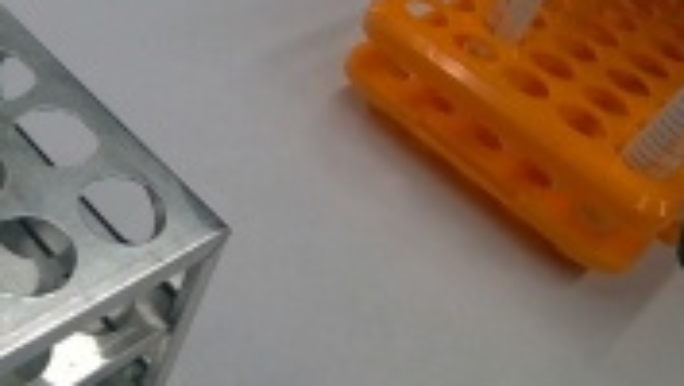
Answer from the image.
What distance separates point 256,349 from point 392,117, in centimeters? -> 11.8 cm.
Point 531,237 or point 191,206, farther from camera? -> Point 531,237.
In the actual world, point 531,237 is how far from point 604,75, in centimeters? -> 6.7 cm.
Depth estimate for point 392,117, please. Measure in centimeters. -> 33.2 cm.
